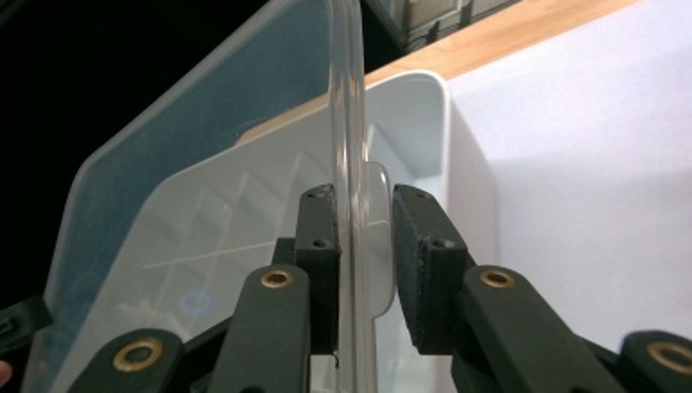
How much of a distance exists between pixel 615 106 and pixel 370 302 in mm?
199

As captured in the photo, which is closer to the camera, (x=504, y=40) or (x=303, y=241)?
(x=303, y=241)

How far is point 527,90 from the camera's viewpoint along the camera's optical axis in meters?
0.257

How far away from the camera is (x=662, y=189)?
0.180m

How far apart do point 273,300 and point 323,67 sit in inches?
5.47

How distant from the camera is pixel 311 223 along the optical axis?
0.087 m

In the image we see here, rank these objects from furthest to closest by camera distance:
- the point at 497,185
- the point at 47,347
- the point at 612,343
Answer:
the point at 47,347
the point at 497,185
the point at 612,343

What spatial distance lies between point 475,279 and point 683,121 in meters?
0.187

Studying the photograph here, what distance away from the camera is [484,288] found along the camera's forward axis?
0.230 feet

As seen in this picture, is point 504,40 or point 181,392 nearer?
point 181,392

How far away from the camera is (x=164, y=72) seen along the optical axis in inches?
46.12

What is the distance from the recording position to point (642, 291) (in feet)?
0.539

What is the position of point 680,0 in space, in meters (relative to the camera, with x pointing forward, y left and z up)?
(0.224, -0.187, 0.109)

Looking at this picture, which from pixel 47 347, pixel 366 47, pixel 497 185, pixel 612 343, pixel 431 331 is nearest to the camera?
pixel 431 331

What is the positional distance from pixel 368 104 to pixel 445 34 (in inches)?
55.93

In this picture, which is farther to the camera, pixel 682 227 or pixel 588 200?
pixel 588 200

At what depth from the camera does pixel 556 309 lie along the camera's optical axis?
0.180 m

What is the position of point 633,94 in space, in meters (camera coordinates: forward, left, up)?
(0.212, -0.153, 0.055)

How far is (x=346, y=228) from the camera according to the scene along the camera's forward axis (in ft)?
0.312

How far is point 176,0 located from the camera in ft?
3.800

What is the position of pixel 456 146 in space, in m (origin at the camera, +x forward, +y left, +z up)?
(0.176, -0.049, 0.023)

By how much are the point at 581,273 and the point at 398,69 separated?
0.283 metres

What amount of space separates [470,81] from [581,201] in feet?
0.438
